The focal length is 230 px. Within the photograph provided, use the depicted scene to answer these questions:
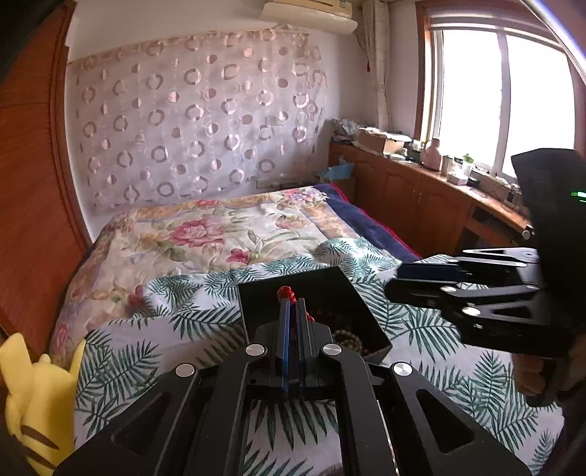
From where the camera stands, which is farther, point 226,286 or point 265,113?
point 265,113

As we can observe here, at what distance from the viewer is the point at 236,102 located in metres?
1.551

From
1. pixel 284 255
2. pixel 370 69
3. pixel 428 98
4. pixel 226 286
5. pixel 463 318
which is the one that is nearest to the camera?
pixel 463 318

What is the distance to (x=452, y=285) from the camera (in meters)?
0.121

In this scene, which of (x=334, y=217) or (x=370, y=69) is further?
(x=370, y=69)

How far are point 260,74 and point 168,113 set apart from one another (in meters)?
0.835

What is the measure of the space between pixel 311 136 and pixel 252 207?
1.184 metres

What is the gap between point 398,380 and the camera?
59 mm

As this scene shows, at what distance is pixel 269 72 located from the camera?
1488 mm

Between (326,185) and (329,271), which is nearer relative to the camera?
(329,271)

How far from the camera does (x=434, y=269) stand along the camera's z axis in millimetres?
149

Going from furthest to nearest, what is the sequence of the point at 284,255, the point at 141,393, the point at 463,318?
the point at 284,255 → the point at 141,393 → the point at 463,318

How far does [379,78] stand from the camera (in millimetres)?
1516

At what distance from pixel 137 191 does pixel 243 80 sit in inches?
51.69

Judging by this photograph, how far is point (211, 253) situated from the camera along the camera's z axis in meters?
0.848

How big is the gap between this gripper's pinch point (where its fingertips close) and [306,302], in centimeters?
15.2

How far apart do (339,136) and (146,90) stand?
71.90 inches

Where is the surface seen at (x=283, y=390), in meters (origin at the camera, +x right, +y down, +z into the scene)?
(-0.003, 0.047, 0.065)

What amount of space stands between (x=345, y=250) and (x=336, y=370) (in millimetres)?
757

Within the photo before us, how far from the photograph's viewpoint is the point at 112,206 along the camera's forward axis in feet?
4.996

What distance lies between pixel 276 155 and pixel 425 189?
1.313 meters

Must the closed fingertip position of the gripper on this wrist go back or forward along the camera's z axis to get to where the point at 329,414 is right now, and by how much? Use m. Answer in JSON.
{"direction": "forward", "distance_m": 0.046}

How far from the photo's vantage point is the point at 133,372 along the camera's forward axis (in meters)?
0.188

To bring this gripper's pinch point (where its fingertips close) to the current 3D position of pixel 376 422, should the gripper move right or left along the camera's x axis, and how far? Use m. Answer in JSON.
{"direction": "right", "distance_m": 0.022}

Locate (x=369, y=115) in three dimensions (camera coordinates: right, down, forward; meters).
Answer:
(0.744, -1.306, 1.830)

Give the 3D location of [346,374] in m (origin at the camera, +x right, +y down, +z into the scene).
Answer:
(0.017, 0.040, 0.063)

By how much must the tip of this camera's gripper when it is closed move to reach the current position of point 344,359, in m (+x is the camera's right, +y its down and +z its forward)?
(0.018, 0.004, -0.059)
